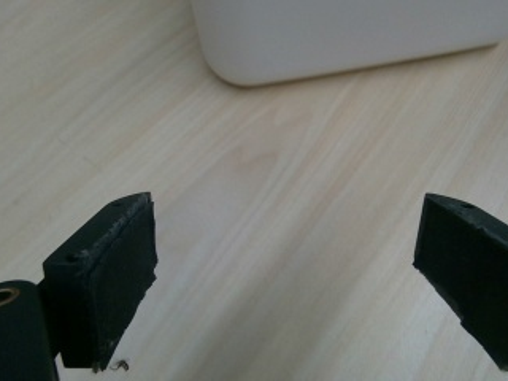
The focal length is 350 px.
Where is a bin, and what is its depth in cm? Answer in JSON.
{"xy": [348, 37], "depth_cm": 22.5}
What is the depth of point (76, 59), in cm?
27.3
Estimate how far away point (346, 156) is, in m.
0.226
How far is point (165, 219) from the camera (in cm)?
20.9
